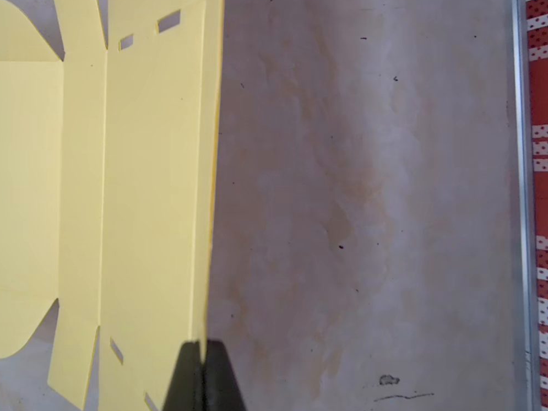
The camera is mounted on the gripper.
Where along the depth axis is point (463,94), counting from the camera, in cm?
40.5 cm

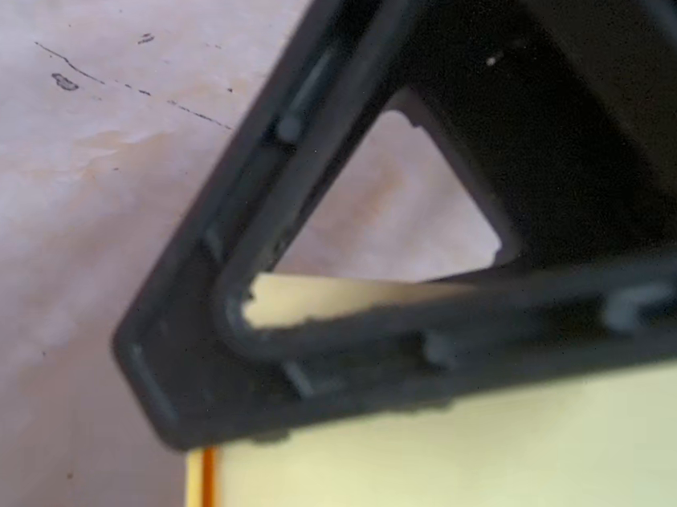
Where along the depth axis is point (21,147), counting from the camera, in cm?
24.1 cm

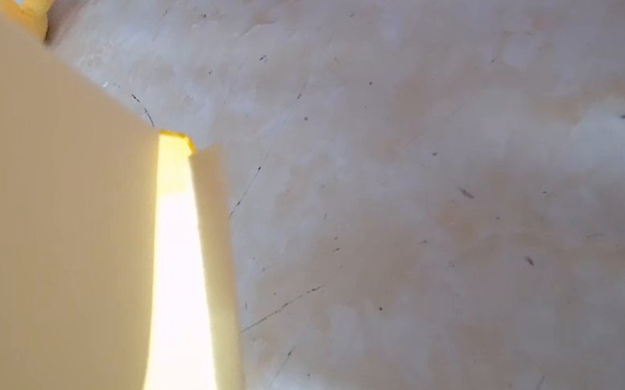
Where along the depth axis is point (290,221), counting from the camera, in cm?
26.7 cm

